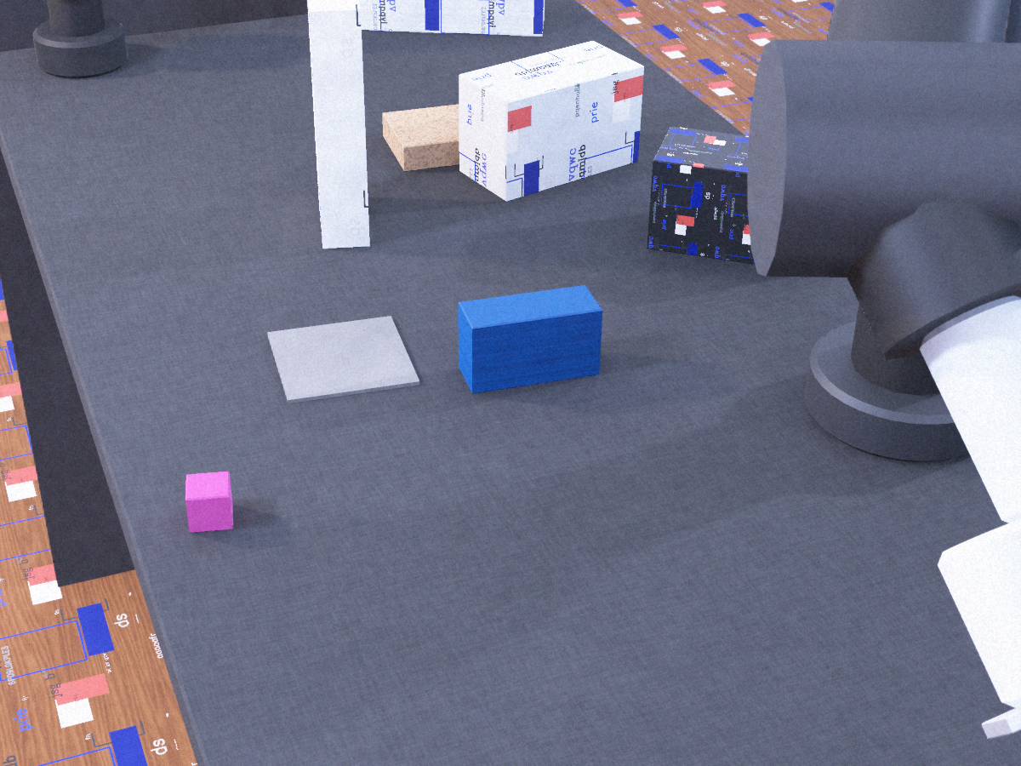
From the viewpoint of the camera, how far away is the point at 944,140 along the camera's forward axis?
580 millimetres

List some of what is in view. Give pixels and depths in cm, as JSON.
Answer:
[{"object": "tile", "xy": [341, 359], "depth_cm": 105.4}, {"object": "box", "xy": [550, 119], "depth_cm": 124.5}]

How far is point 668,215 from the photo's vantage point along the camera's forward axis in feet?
3.86

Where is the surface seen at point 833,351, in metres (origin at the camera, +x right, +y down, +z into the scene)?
(0.207, -0.020, 1.011)

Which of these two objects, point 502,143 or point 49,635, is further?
point 49,635

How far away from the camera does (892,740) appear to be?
77.5cm

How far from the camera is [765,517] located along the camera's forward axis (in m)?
0.92

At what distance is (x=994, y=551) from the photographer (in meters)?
0.56

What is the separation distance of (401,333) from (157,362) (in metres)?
0.17

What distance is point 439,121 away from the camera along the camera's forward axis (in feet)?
4.37

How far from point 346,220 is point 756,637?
1.627ft

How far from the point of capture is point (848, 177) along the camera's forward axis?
58.2cm

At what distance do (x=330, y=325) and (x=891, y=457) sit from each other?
388 mm

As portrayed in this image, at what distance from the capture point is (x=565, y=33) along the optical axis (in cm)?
157.2

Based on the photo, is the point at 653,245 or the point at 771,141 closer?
the point at 771,141

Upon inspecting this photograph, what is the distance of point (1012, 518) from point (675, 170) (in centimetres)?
60.7

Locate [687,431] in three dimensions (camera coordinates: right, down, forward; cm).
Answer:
(11.1, 3.1, 99.4)

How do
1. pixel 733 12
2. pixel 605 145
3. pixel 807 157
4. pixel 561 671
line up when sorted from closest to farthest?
pixel 807 157 → pixel 561 671 → pixel 605 145 → pixel 733 12
